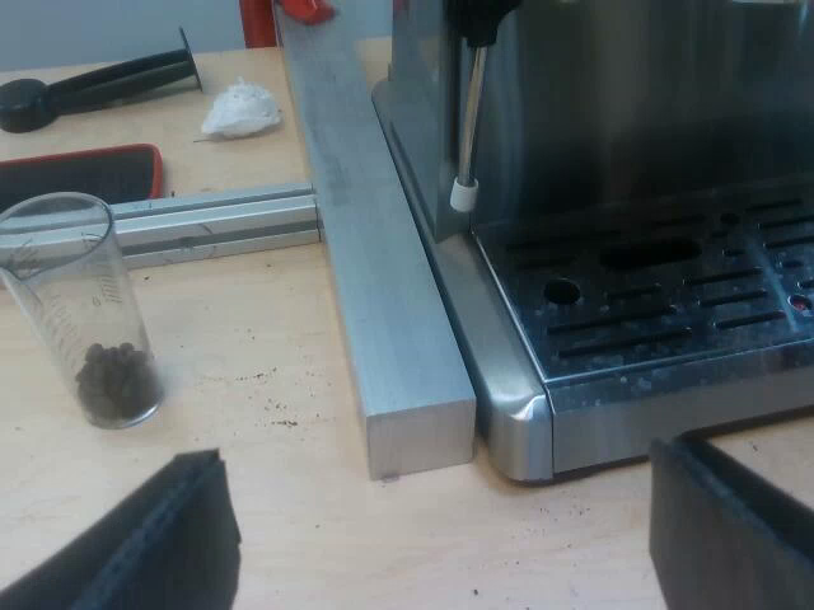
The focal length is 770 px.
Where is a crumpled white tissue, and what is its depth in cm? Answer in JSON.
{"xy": [241, 111], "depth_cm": 55.8}
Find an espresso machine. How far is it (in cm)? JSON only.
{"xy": [611, 192], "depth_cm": 42.3}
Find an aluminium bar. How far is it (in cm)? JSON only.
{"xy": [375, 280], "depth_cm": 39.6}
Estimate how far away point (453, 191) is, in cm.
38.7
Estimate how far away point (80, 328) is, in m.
0.340
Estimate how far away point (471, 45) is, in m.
0.330
